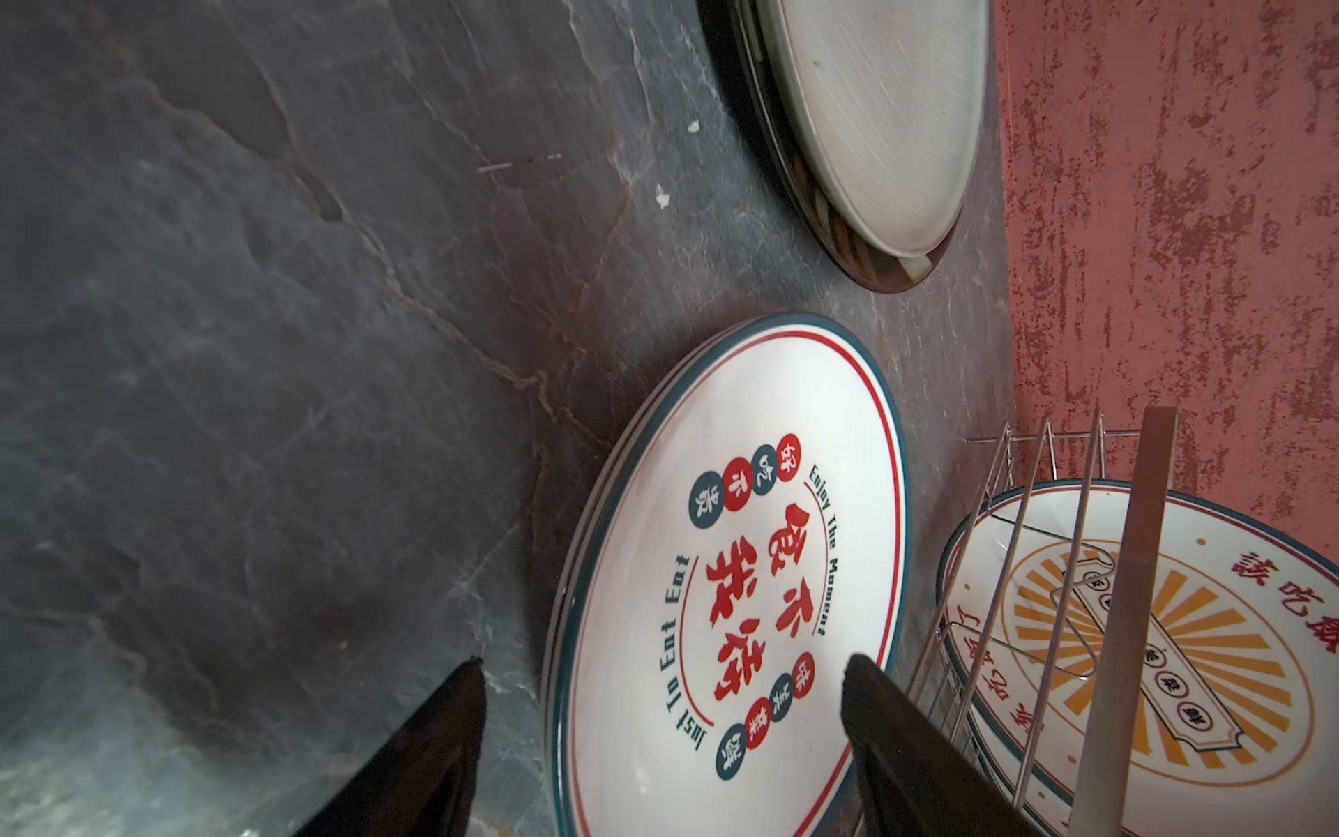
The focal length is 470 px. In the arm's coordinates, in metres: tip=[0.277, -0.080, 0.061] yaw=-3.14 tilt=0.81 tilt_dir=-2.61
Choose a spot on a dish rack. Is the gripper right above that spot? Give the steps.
Dish rack: pixel (1104, 765)
Going straight down, the gripper lands at: (588, 635)
Error right in the picture ≈ 0.185 m
Error up in the picture ≈ -0.086 m
Picture right, in the arm's axes = (cos(yaw), sin(yaw)) = (cos(-3.14), sin(-3.14)) = (-1.000, -0.002)
Picture up, in the arm's axes = (-sin(yaw), cos(yaw)) = (0.002, -1.000)
Move = error right × picture right + error up × picture up = 0.185 × (-1.000, -0.002) + (-0.086) × (0.002, -1.000) = (-0.185, 0.086) m
Target = tip + move = (0.277, -0.080) + (-0.185, 0.086) = (0.092, 0.006) m
Length of the move = √((-0.185)² + 0.086²) = 0.204 m
Lined up (within 0.02 m)? 0.204 ≥ 0.02, so no
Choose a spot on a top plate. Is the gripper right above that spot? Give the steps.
Top plate: pixel (881, 65)
Going straight down, the gripper lands at: (588, 635)
Error right in the picture ≈ 0.164 m
Error up in the picture ≈ 0.187 m
Picture right, in the arm's axes = (cos(yaw), sin(yaw)) = (cos(-3.14), sin(-3.14)) = (-1.000, -0.002)
Picture up, in the arm's axes = (-sin(yaw), cos(yaw)) = (0.002, -1.000)
Move = error right × picture right + error up × picture up = 0.164 × (-1.000, -0.002) + 0.187 × (0.002, -1.000) = (-0.164, -0.187) m
Target = tip + move = (0.277, -0.080) + (-0.164, -0.187) = (0.113, -0.267) m
Length of the move = √((-0.164)² + (-0.187)²) = 0.249 m
Lined up (within 0.02 m)? 0.249 ≥ 0.02, so no
